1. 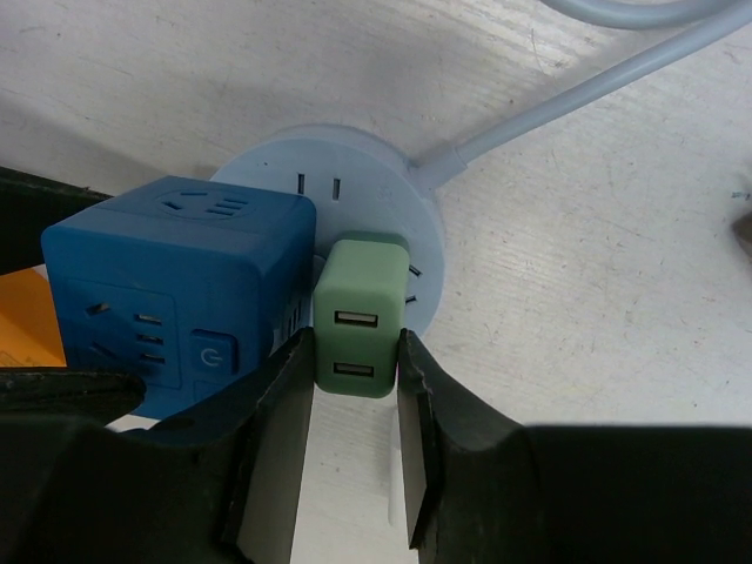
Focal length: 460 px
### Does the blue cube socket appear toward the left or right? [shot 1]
left

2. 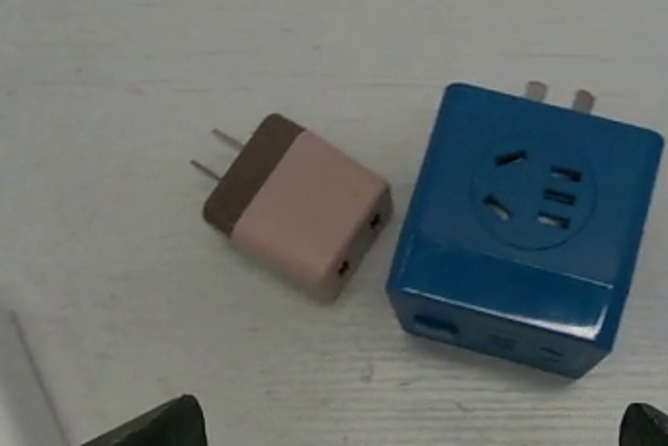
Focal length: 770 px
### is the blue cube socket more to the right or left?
right

